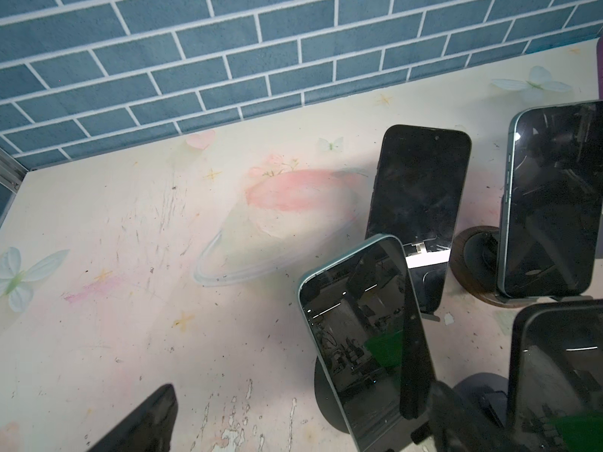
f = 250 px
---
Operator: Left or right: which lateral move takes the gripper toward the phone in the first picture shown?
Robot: right
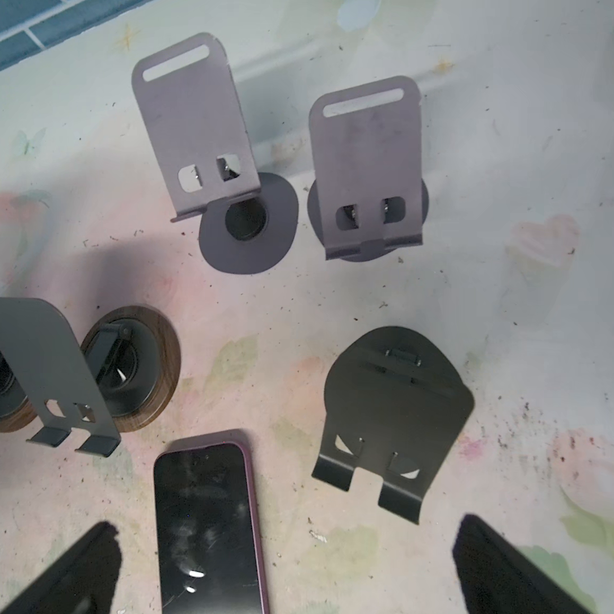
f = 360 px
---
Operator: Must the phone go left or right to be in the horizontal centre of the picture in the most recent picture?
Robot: right
